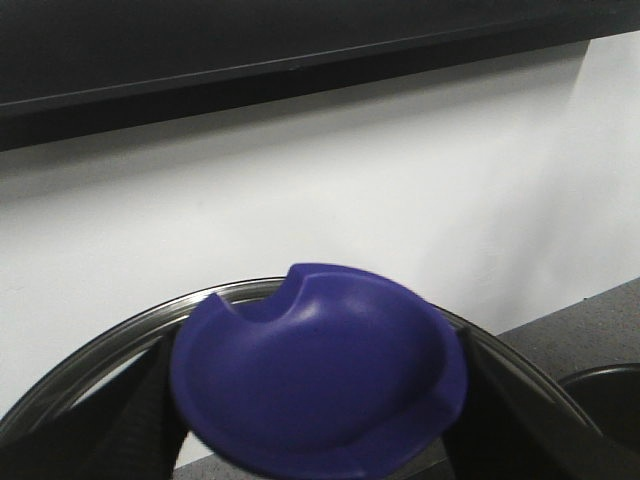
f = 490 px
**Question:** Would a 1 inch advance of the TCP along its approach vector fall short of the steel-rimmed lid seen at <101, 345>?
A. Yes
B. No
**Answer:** A

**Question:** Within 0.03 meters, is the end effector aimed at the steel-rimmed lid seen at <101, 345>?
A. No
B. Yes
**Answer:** A

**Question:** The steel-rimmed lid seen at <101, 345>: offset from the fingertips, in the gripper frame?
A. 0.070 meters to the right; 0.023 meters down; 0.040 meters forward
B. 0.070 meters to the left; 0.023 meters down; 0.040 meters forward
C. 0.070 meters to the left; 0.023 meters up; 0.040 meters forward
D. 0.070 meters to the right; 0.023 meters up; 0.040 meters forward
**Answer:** B

